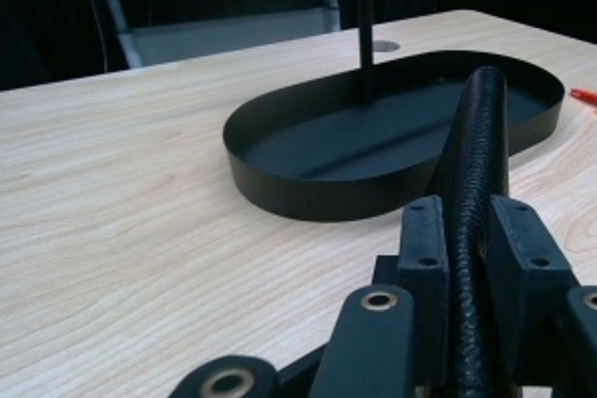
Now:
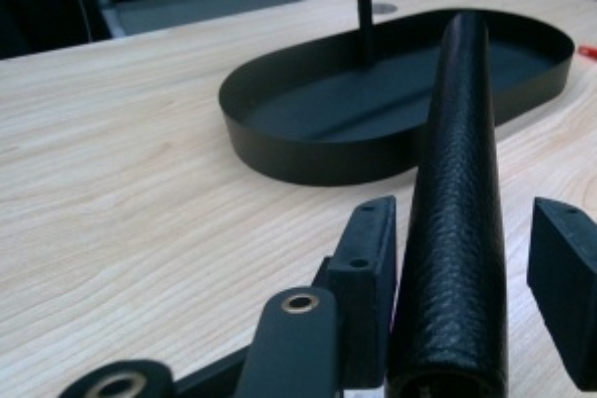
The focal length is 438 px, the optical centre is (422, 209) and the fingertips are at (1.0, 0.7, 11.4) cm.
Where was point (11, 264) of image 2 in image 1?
[15, 289]
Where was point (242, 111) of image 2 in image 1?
[243, 146]
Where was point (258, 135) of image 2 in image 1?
[257, 170]
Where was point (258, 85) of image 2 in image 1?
[261, 120]
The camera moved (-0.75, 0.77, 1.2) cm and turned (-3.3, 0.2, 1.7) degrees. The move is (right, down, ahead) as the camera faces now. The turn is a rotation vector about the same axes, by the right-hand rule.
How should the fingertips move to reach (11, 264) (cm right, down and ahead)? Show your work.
Same point in image 1: (15, 289)
Lens distortion: small, but the point shifts too little to triangulate reliably
Depth by eye ≈ 20.3 cm
Right of the camera ≈ -19.3 cm
Down from the camera ≈ 2.6 cm
Offset = (right, down, depth) - fingertips = (-19.3, 2.6, 20.3) - (1.0, 0.7, 11.4) = (-20.3, 1.9, 8.9) cm
If I closed now, would that point be between the fingertips? no
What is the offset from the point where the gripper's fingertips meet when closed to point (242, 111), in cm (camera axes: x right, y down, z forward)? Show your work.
Same point in image 1: (243, 146)
Lens distortion: small, but the point shifts too little to triangulate reliably
Depth by eye ≈ 30.6 cm
Right of the camera = (x - centre x) × depth / focal length = (242 - 422) × 30.6 / 438 = -12.6 cm
Down from the camera = (y - centre y) × depth / focal length = (111 - 209) × 30.6 / 438 = -6.8 cm
Offset = (right, down, depth) - fingertips = (-12.6, -6.8, 30.6) - (1.0, 0.7, 11.4) = (-13.6, -7.5, 19.2) cm
If I closed now, would that point be between the fingertips? no
